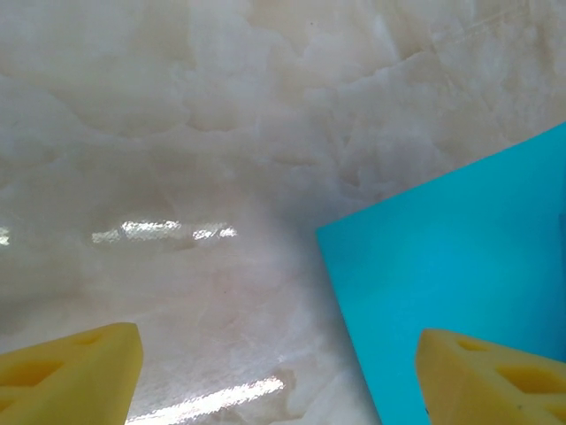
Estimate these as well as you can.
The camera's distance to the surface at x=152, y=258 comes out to 0.12 meters.
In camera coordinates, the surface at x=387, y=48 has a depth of 0.18 meters.
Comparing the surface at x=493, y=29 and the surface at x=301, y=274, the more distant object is the surface at x=493, y=29.
